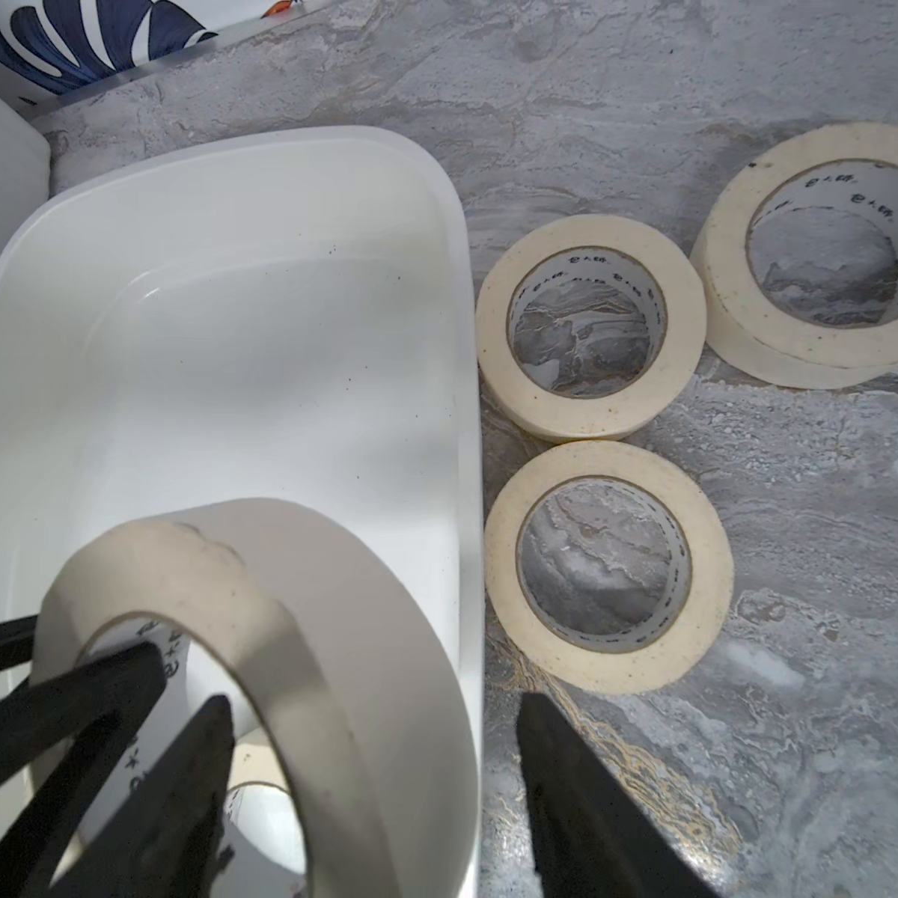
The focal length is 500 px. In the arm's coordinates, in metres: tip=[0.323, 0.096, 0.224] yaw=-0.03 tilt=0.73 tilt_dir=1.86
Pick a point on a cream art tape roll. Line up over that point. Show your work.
Cream art tape roll: at (884, 173)
Where the gripper would land: (463, 636)
Offset right in the picture ≈ 0.207 m
Offset up in the picture ≈ 0.204 m
Picture right, in the arm's axes = (cos(yaw), sin(yaw)) = (cos(-0.03), sin(-0.03)) = (1.000, -0.030)
Picture up, in the arm's axes = (-sin(yaw), cos(yaw)) = (0.030, 1.000)
Move = offset right * picture right + offset up * picture up = 0.207 * (1.000, -0.030) + 0.204 * (0.030, 1.000) = (0.213, 0.198) m
New position = tip + move = (0.323, 0.096) + (0.213, 0.198) = (0.536, 0.294) m
Distance to move = sqrt(0.213^2 + 0.198^2) = 0.291 m
Lined up before the move (within 0.02 m)? 0.291 >= 0.02, so no
